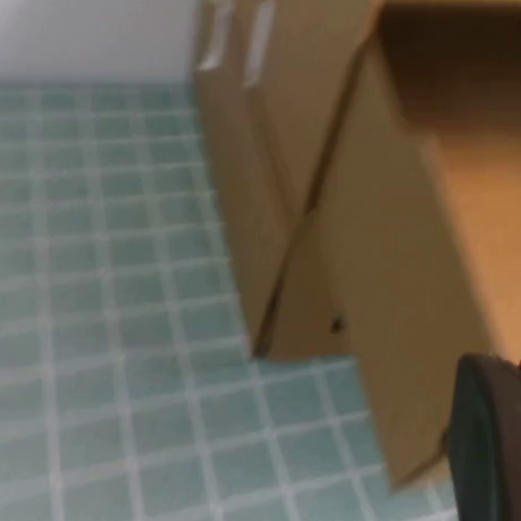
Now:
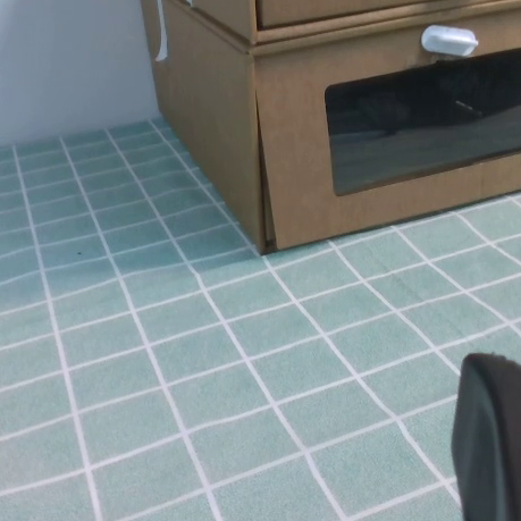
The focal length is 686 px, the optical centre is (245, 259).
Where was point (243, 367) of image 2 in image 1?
[209, 517]
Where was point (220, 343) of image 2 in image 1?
[194, 477]
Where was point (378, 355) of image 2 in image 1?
out of view
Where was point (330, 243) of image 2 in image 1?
[317, 358]
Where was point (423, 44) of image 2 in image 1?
hidden
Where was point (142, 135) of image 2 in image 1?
[160, 115]
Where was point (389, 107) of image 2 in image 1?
hidden
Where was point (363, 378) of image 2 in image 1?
out of view
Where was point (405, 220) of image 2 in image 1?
hidden
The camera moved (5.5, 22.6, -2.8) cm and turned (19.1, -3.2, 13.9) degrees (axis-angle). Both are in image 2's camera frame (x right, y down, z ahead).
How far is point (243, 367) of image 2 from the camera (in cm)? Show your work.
Same point in image 1: (209, 517)
Lens distortion: small
Corrected for the turn = (209, 517) rotated by (-19.1, 3.2, -13.9) degrees = (352, 823)
Parallax in y = 823 - 367 = 456 px
Pixels from centre = 823 - 259 = 564 px
Depth = (focal length · move down - pixels from centre · move ahead) / parallax = (686 · 22.6 - 564 · (-2.8)) / 456 = (15503.6 - (-1579.2)) / 456 = 17082.8 / 456 = 37.5 cm
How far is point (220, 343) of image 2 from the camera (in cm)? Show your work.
Same point in image 1: (194, 477)
Lens distortion: small
Corrected for the turn = (194, 477) rotated by (-19.1, 3.2, -13.9) degrees = (322, 771)
Parallax in y = 771 - 343 = 428 px
Pixels from centre = 771 - 259 = 512 px
Depth = (focal length · move down - pixels from centre · move ahead) / parallax = (686 · 22.6 - 512 · (-2.8)) / 428 = (15503.6 - (-1433.6)) / 428 = 16937.2 / 428 = 39.6 cm
